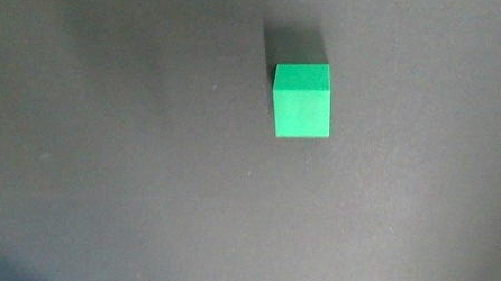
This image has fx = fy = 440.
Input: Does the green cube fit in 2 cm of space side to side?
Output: no
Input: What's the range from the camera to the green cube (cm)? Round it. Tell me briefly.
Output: The camera is separated from the green cube by 27 cm.
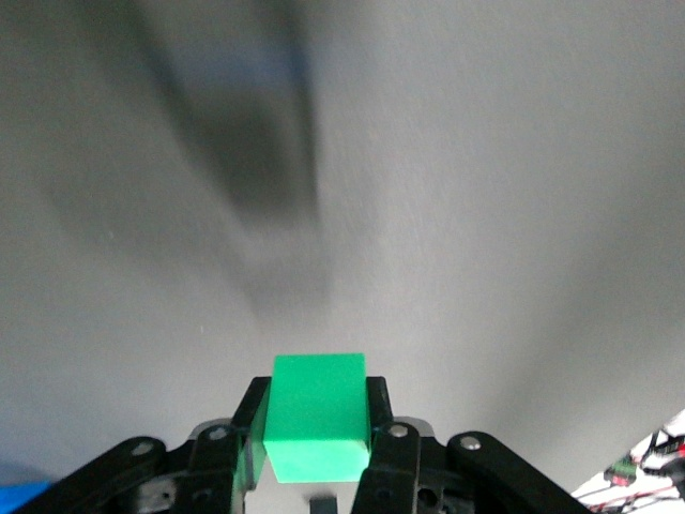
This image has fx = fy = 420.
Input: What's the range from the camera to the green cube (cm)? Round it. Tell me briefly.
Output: The camera is separated from the green cube by 14 cm.
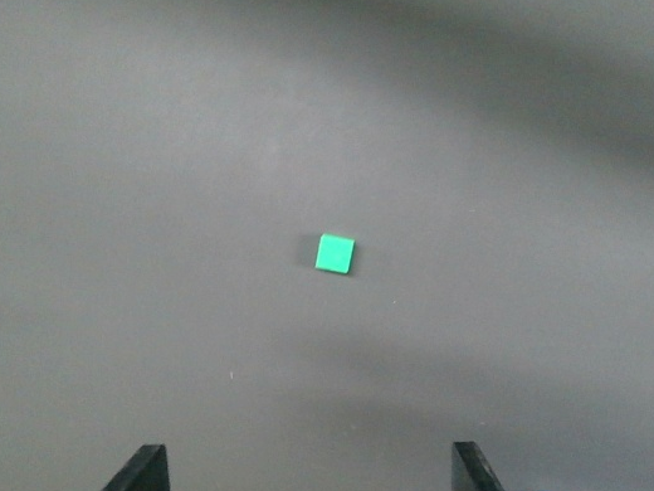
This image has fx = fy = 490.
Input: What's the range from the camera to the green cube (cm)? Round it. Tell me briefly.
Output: The camera is separated from the green cube by 53 cm.
